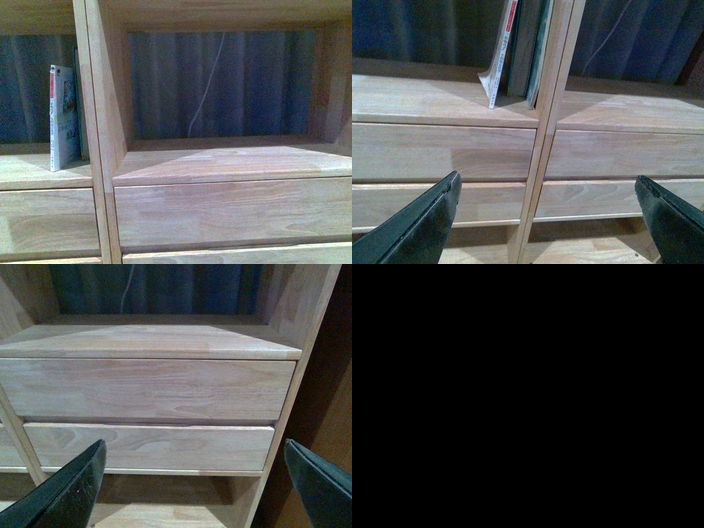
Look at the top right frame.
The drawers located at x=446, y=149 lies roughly 0.365 m from the fingertips.
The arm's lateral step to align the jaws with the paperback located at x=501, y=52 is 0.053 m left.
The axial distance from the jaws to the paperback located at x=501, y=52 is 0.323 m.
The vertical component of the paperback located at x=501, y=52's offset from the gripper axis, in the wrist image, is 0.003 m up.
